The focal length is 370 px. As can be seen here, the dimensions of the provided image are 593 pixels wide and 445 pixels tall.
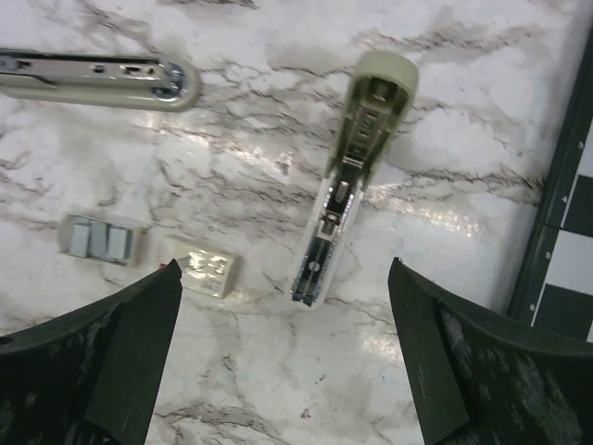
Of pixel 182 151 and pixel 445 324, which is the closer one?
pixel 445 324

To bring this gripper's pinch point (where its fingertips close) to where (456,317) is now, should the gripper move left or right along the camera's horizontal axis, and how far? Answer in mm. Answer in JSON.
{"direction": "right", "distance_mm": 44}

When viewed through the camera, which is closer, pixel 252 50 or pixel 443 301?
pixel 443 301

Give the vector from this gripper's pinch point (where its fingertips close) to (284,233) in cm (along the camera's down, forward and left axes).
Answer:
(-1.3, 11.8, 0.4)

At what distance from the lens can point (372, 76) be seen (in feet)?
0.49

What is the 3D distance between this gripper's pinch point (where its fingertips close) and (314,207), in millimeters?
116

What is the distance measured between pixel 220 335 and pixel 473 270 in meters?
0.19

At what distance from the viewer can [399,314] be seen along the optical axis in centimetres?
13.3

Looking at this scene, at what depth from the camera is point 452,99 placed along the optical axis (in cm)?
25.4

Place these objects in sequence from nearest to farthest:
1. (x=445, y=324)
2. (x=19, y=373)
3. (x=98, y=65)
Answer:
(x=19, y=373) → (x=445, y=324) → (x=98, y=65)

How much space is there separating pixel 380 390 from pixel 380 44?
25.0 cm

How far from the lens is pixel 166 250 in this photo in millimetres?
257

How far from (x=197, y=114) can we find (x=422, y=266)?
19.8 centimetres

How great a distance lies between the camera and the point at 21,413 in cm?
6.4

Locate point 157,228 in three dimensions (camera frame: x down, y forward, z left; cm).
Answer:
(0.3, 27.3, 10.7)

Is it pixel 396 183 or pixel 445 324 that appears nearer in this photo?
pixel 445 324

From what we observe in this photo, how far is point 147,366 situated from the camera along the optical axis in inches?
4.51

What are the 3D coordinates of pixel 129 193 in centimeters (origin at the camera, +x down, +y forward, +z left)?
(-2.3, 27.4, 12.8)

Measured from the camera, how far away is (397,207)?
0.26 meters

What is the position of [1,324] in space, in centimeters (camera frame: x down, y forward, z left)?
(8.0, 28.6, 23.7)

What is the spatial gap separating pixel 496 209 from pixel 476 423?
0.21 m

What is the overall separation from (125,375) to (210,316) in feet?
0.58

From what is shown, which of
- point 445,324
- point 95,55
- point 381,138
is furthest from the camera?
point 95,55

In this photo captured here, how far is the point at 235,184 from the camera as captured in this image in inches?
10.53

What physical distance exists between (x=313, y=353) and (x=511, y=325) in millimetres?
203

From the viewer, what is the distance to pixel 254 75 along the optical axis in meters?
0.26

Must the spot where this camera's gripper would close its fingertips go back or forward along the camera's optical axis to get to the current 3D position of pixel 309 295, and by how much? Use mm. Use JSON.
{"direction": "forward", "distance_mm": 88}
